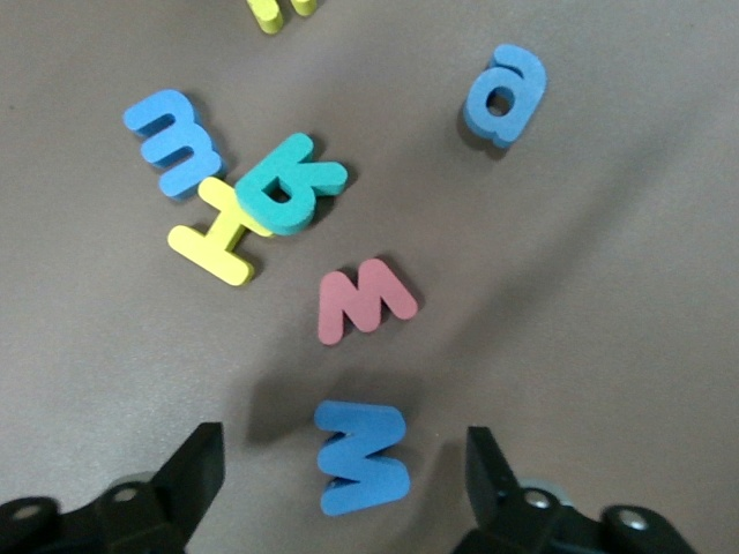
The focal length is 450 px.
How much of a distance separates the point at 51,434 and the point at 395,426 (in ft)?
0.412

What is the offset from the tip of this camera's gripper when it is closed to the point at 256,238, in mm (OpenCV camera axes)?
(-32, -78, 0)

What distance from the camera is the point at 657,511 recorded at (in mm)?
159

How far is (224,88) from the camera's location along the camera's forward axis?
0.167 meters

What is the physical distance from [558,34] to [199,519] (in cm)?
20.7

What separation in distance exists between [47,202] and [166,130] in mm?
53

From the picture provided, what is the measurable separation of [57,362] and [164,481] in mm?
81

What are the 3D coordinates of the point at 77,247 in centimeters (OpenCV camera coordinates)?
(-11.0, -1.3, 16.5)

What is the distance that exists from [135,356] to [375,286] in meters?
0.092

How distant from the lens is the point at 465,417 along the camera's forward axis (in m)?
0.161

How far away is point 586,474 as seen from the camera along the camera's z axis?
160 mm

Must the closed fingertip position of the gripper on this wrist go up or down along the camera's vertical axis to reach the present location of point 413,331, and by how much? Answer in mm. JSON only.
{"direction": "up", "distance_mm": 44}

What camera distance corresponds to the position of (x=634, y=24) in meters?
0.166

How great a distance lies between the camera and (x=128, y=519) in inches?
3.79

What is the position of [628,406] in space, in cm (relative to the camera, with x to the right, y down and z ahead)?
(9.3, 4.5, 16.1)

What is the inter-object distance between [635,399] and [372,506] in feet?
0.334

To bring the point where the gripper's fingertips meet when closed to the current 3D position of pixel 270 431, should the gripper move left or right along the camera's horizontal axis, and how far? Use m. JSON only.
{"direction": "left", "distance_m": 0.027}

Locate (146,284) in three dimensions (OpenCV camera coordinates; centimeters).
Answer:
(-8.4, 0.1, 16.4)

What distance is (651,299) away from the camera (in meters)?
0.162

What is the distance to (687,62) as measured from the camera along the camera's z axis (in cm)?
16.5

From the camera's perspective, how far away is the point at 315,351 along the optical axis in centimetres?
16.3

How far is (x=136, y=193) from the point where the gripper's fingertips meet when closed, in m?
0.123
